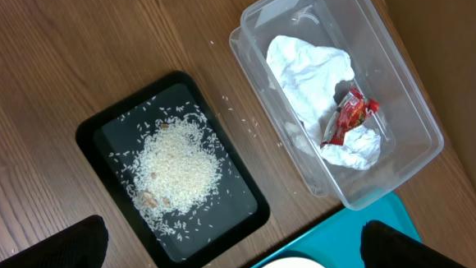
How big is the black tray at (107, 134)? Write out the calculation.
Real size ~ 28.8 cm
Edges: (126, 99), (224, 251)
Size in pixels = sqrt((224 - 126)**2 + (251 - 99)**2) = 181 px
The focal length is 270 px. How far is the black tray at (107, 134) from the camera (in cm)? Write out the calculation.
Distance from the camera = focal length * real size / size in pixels = 270 * 28.8 / 181 = 43.0 cm
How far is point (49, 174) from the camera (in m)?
0.39
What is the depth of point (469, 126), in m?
0.47
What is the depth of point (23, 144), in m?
0.39
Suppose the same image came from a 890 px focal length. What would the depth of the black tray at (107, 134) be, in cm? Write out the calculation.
Distance from the camera = focal length * real size / size in pixels = 890 * 28.8 / 181 = 141.6 cm
